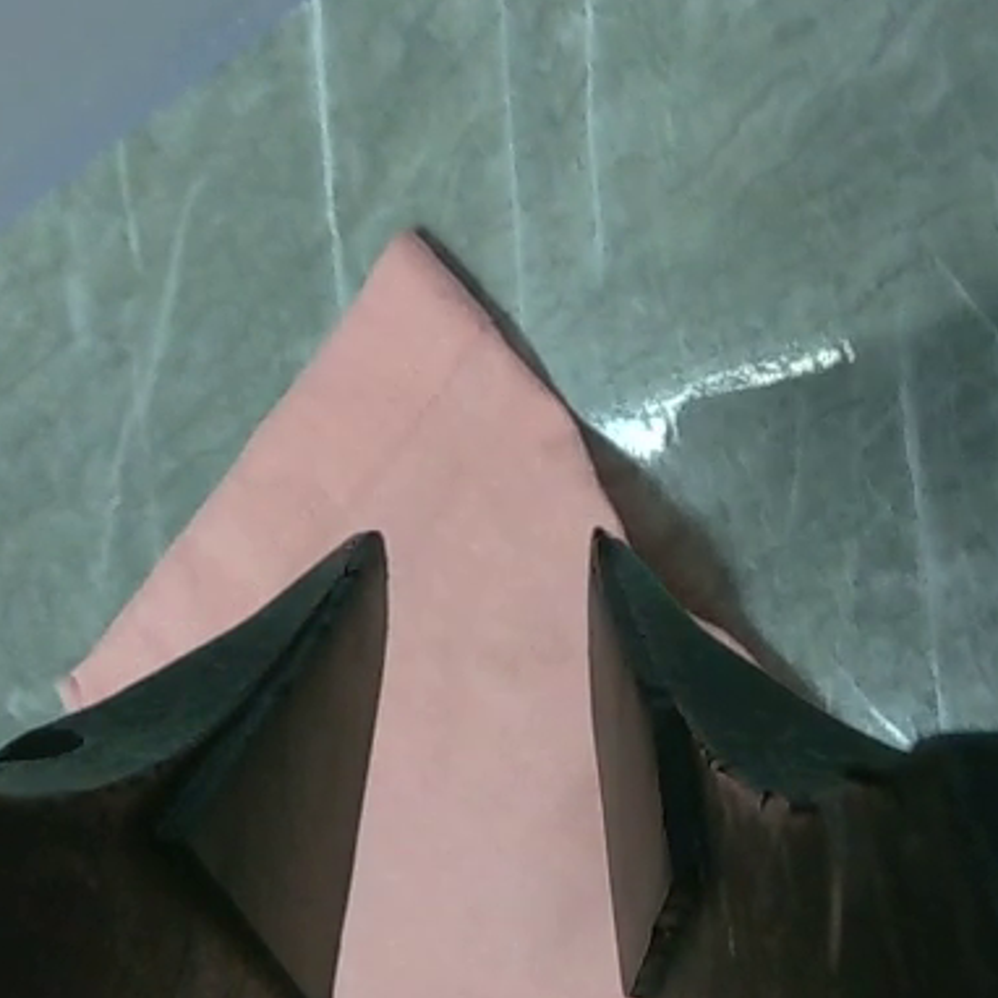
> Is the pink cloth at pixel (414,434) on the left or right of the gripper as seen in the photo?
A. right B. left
B.
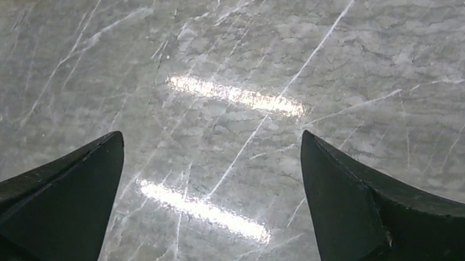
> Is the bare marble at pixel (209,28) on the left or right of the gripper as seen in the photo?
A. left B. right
A.
